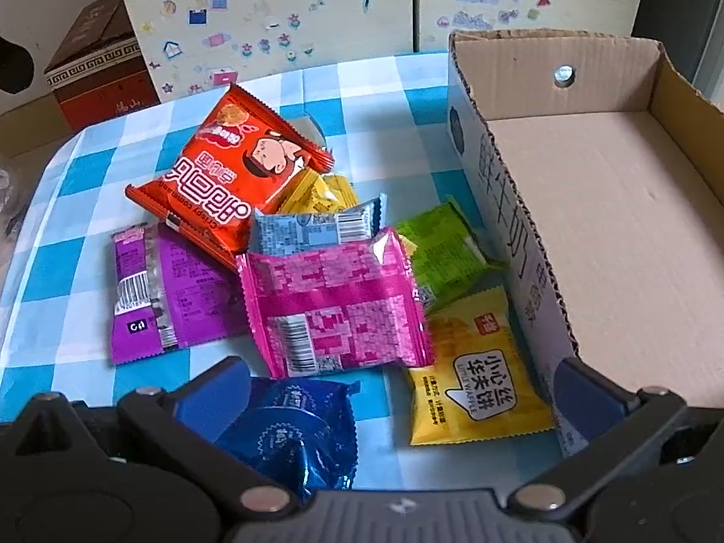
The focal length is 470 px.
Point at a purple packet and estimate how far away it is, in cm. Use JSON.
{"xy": [179, 298], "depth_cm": 24.4}
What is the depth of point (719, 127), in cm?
28.6
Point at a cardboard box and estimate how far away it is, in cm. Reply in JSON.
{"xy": [660, 257], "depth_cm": 26.4}
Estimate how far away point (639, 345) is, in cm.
23.0
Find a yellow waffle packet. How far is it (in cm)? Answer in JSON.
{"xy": [315, 193], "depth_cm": 26.1}
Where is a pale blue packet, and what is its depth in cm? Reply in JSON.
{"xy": [276, 235], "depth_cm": 23.6}
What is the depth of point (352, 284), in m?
0.220
